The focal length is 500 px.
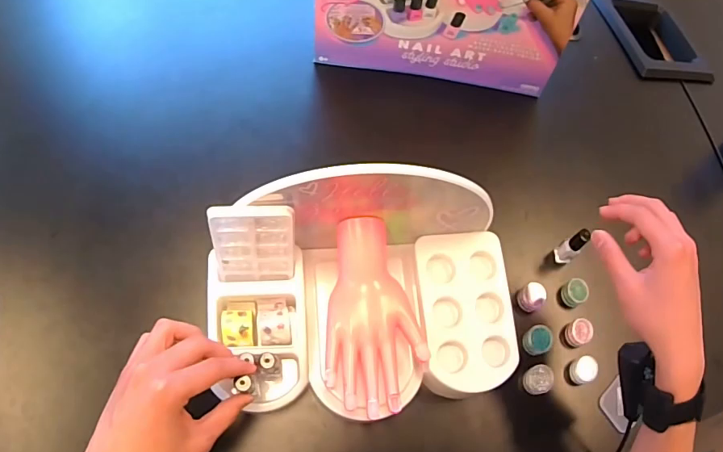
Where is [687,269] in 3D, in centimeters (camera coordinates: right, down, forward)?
(25.8, 3.4, 32.8)

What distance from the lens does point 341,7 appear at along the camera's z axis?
53.2cm

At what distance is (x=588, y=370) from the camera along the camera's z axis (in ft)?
1.567

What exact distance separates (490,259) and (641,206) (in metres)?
0.160

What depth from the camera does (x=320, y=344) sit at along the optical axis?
44.4cm

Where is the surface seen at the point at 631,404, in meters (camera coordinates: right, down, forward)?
(0.253, 0.161, 0.386)

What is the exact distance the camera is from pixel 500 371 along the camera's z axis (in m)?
0.443

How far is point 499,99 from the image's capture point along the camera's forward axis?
64.4cm

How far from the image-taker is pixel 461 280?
47.0 centimetres

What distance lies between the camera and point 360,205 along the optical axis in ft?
1.478

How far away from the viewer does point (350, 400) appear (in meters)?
0.394

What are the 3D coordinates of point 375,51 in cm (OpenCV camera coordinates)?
(2.1, -21.7, 59.3)

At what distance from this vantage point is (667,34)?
786 mm
